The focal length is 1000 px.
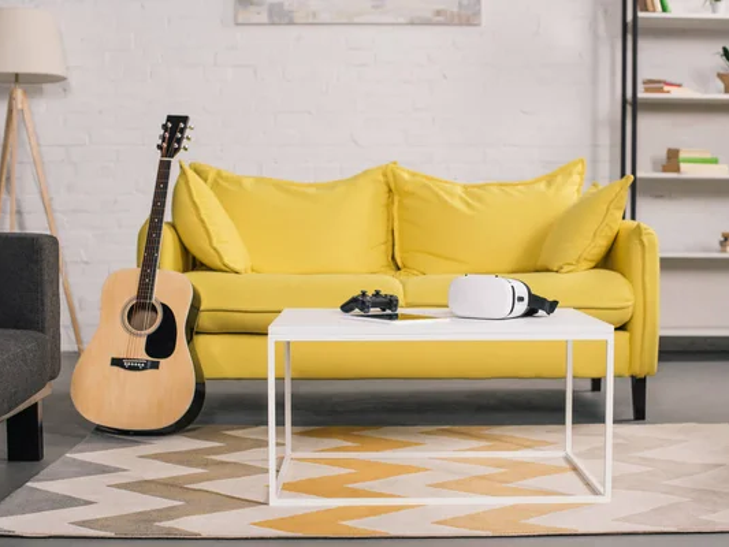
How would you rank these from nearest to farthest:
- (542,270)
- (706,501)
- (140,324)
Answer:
(706,501) < (140,324) < (542,270)

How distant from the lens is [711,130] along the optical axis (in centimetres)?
512

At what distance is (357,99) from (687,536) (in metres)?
3.34

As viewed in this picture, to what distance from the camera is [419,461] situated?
2711 mm

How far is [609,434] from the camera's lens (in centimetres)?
228

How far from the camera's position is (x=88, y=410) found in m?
3.01

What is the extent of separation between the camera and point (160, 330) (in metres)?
3.06

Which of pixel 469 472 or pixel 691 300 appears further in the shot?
pixel 691 300

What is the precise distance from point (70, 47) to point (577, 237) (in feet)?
9.37

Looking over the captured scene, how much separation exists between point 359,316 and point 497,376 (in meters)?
0.93

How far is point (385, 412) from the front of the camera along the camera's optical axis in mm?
3506

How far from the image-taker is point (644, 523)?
215 cm

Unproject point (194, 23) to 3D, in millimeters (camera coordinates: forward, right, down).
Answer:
(4985, -846, -1245)

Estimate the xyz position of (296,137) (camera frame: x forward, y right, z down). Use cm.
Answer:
(502, -34, -68)

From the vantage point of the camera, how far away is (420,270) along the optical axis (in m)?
3.90

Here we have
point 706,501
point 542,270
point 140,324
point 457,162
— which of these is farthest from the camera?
point 457,162

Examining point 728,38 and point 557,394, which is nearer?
point 557,394

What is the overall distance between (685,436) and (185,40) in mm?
3184

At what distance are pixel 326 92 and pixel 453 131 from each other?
0.67 meters

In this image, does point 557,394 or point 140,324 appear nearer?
point 140,324

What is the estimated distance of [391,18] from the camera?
16.3 ft

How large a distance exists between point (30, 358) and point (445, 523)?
1.12 metres

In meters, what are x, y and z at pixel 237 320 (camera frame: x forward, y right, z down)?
(3.23, -0.41, 0.15)
